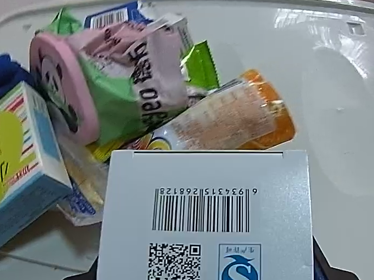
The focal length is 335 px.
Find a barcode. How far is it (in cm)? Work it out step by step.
Pixel: (202, 211)
Endpoints: (153, 210), (249, 210)
Size in pixels = 249 - 153 = 96 px
Actual size ≈ 2.8 cm
Distance = focal length × actual size / size in pixels = 335 × 2.8 / 96 = 9.8 cm
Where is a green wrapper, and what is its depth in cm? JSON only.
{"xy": [126, 100], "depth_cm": 19.0}
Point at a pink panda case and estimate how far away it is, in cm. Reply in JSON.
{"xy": [63, 89], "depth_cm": 19.6}
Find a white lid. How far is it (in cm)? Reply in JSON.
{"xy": [370, 111], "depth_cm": 27.9}
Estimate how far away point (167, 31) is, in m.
0.20
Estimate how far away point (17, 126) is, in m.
0.18
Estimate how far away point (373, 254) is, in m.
0.20
